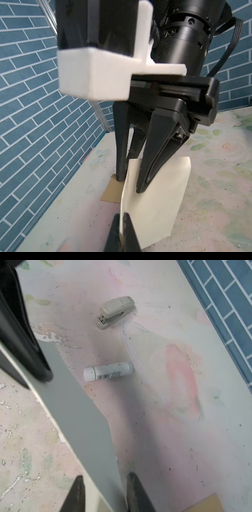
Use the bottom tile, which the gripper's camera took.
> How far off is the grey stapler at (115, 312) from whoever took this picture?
The camera is separated from the grey stapler at (115, 312) by 40.7 cm.
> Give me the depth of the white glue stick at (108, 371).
The z-distance from the camera to the white glue stick at (108, 371) is 36.1 cm.
